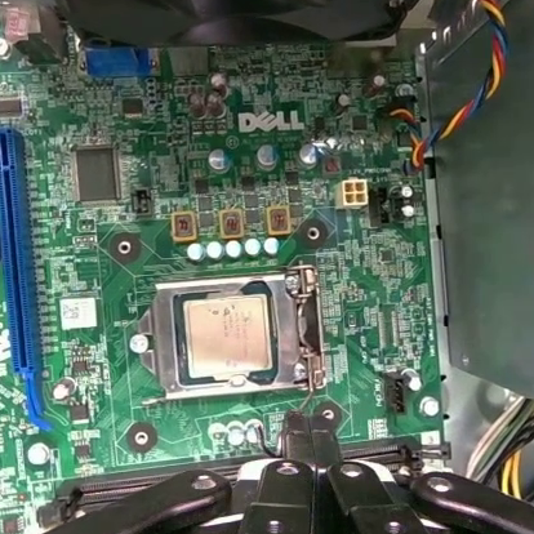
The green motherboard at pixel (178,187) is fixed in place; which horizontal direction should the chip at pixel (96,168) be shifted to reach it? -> right
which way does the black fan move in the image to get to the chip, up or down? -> down
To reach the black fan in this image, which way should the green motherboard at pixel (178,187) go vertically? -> up
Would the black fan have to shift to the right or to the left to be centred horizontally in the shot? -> right
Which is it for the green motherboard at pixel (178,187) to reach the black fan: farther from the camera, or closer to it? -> closer
